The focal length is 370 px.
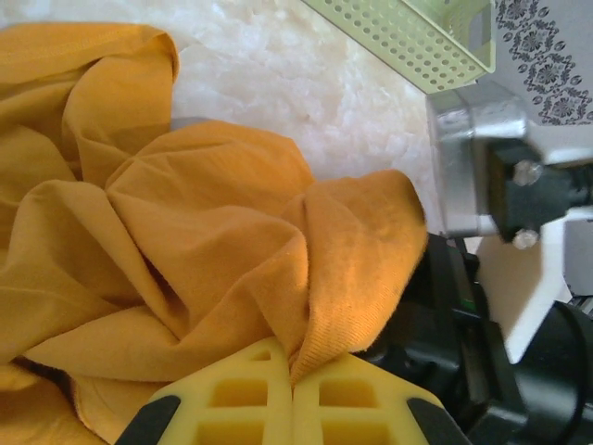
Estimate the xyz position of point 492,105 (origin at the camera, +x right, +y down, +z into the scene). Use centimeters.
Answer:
(5.3, -3.2, 9.5)

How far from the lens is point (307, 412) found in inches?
2.36

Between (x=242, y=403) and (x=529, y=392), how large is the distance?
103 millimetres

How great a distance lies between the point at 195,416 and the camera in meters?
0.06

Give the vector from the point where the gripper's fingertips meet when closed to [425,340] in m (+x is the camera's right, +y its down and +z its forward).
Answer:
(0.038, -0.002, 0.009)

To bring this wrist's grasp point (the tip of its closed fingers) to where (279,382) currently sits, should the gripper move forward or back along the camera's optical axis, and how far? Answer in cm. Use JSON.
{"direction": "back", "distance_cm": 2.4}

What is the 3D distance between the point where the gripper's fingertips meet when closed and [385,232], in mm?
43

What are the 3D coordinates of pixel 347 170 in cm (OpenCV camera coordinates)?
(6.3, -6.1, 40.0)

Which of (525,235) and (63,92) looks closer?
(525,235)

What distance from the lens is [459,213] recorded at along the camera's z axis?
0.338 ft

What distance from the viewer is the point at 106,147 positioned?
0.25 meters

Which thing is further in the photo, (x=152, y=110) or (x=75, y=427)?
(x=152, y=110)

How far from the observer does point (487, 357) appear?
0.350 feet

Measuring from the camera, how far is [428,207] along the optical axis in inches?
17.73

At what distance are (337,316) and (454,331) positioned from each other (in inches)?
1.99

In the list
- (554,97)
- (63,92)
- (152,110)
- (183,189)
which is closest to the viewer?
(183,189)

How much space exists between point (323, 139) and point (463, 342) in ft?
1.02

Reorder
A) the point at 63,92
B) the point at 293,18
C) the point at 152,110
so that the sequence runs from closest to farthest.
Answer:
the point at 63,92 < the point at 152,110 < the point at 293,18

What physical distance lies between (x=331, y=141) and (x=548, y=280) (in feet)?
1.04

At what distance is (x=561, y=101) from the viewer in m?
0.57

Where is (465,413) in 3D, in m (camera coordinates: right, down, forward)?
(0.047, 0.051, 0.097)

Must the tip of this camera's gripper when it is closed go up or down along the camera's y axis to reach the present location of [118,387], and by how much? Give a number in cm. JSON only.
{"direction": "down", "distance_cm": 4.1}

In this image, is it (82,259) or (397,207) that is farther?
(82,259)

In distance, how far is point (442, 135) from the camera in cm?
9.6

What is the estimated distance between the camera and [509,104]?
0.308 feet

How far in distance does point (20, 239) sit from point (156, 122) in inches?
5.79

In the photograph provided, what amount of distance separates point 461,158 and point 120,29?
0.30 metres
